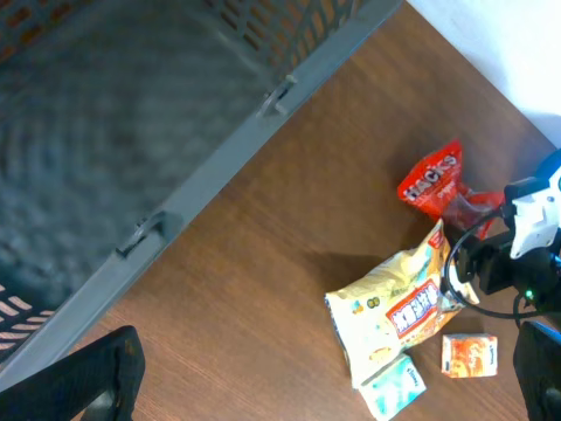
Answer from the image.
fingertips to the red snack packet at column 433, row 191 along approach axis ... 40 cm.
the basket at column 126, row 95 horizontal side vs hand ... Left.
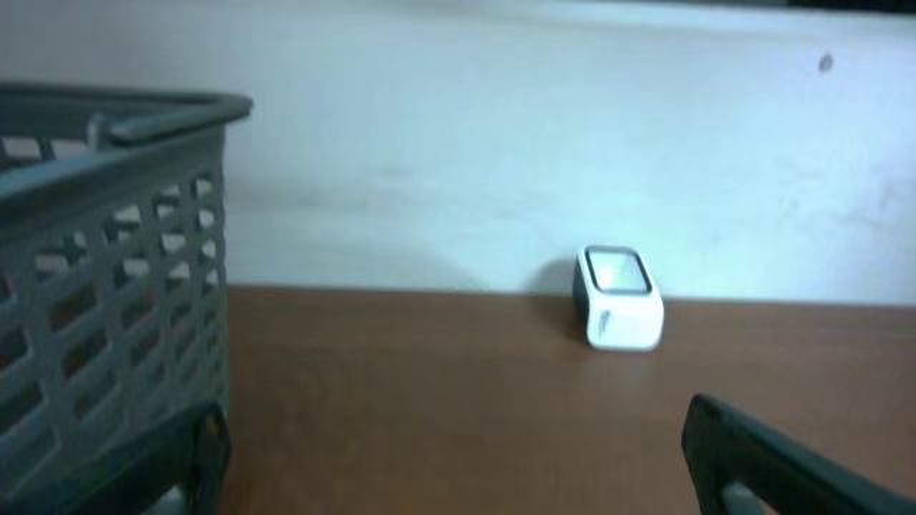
fingertips to the basket at column 116, row 351 along approach axis ... 10 cm.
the basket at column 116, row 351 horizontal side vs hand ... Left.
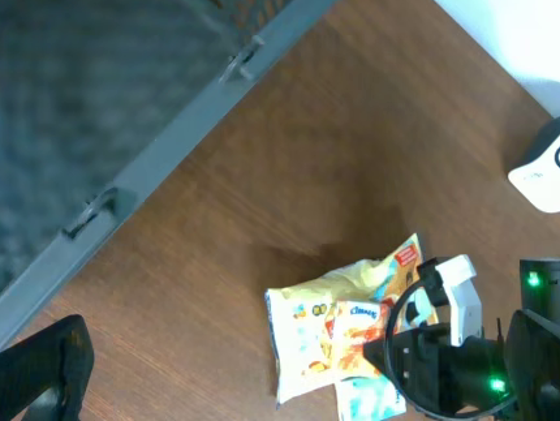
fingertips to the basket at column 73, row 58 along approach axis ... 37 cm.
the basket at column 73, row 58 horizontal side vs hand ... Left.
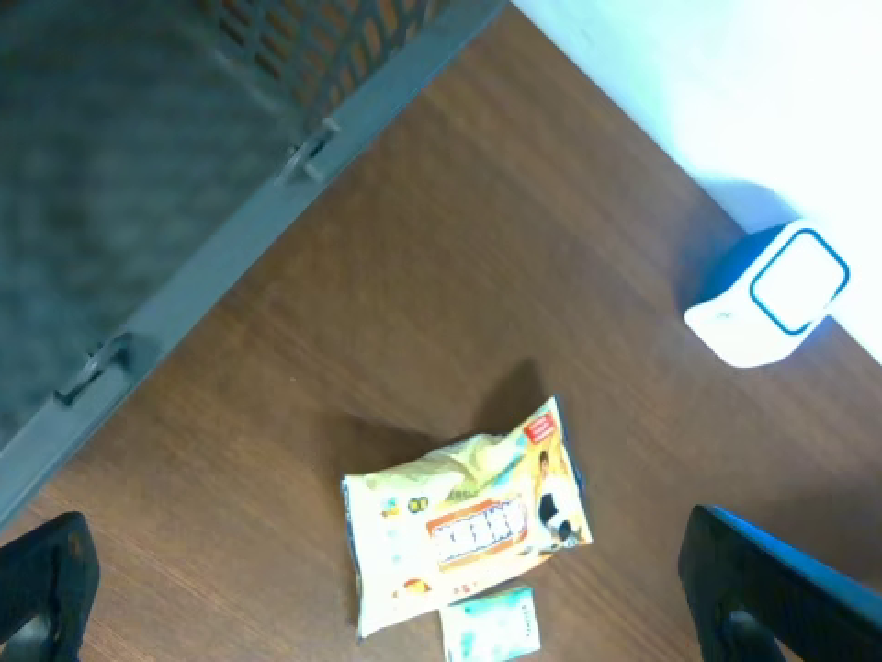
fingertips to the basket at column 74, row 149 along approach axis ... 37 cm.
the basket at column 74, row 149 horizontal side vs hand ... Left.
